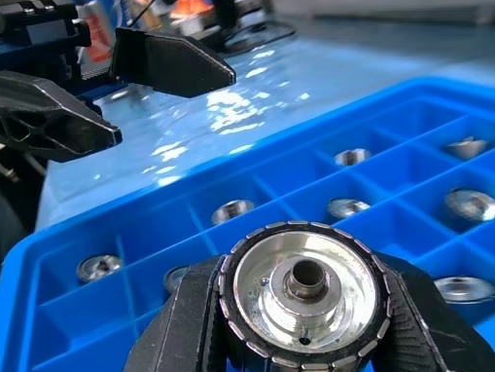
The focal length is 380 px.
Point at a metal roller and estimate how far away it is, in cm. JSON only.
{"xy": [305, 310], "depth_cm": 7.2}
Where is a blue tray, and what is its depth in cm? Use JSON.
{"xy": [59, 337], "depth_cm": 21.8}
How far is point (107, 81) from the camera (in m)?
0.193
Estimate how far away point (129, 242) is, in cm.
26.7
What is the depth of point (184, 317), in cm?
7.0
